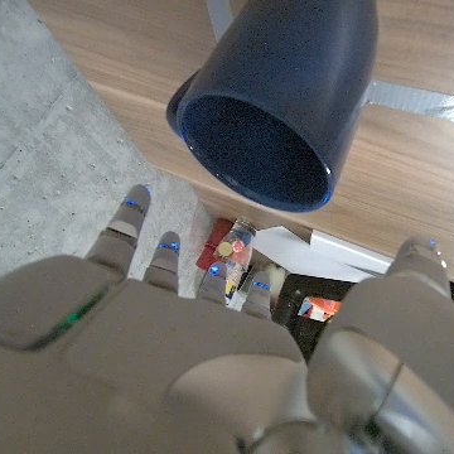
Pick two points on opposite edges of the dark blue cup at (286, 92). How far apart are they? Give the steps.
True span ~ 7.3 cm
Edges: (203, 64), (358, 116)
Span in pixels = sqrt((358 - 203)**2 + (116 - 64)**2) = 163 px
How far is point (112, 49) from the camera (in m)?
0.28
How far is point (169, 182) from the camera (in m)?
0.56
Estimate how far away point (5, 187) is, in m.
0.30
